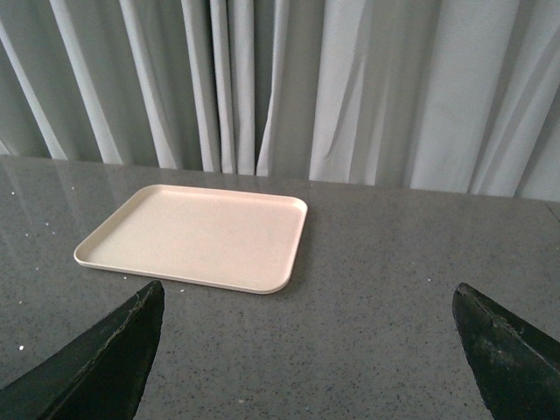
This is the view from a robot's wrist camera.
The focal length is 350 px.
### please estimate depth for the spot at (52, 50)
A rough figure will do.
The depth is 68 centimetres.

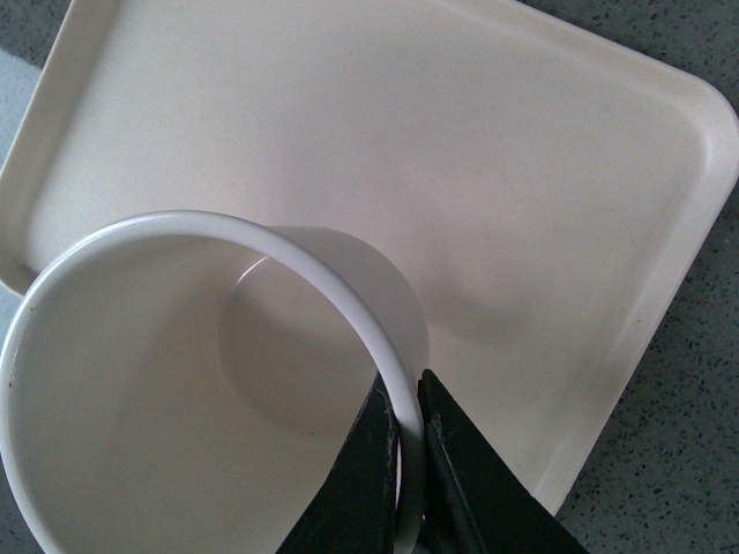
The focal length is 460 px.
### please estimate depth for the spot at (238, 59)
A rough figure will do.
The depth is 22 centimetres.

